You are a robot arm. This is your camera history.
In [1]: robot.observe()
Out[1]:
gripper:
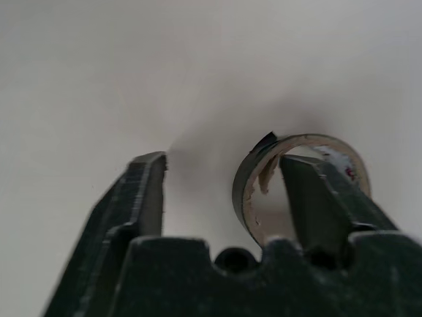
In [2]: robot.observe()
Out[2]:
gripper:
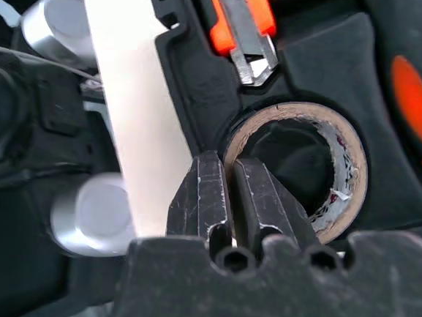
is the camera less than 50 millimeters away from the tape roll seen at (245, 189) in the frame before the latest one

No.

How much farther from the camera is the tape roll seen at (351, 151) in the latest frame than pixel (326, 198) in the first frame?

25 millimeters.

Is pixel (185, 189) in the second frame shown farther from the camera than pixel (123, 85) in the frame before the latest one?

No.

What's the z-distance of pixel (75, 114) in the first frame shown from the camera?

Approximately 104 millimeters.

